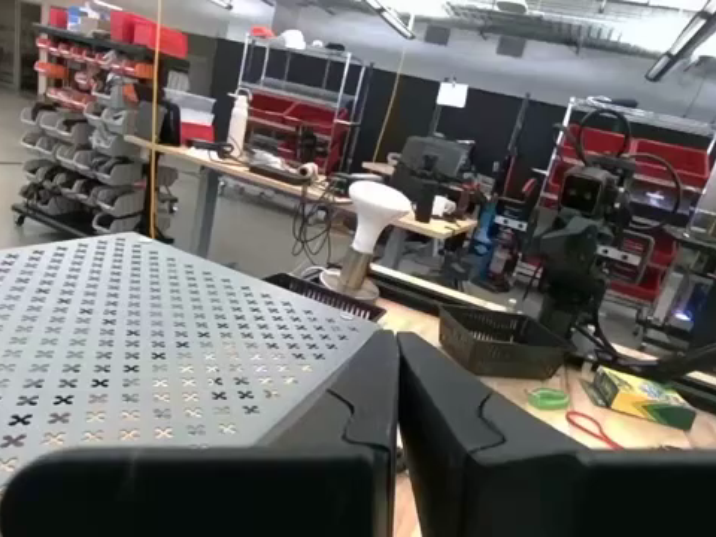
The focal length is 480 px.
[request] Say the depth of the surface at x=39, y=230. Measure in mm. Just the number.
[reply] 2889
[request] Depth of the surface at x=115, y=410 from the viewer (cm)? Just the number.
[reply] 17.6
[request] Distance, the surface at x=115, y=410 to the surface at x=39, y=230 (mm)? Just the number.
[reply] 3292
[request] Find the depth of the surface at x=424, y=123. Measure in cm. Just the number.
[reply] 434.2
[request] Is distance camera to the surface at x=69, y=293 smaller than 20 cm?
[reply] No
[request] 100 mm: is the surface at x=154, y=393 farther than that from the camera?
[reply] Yes
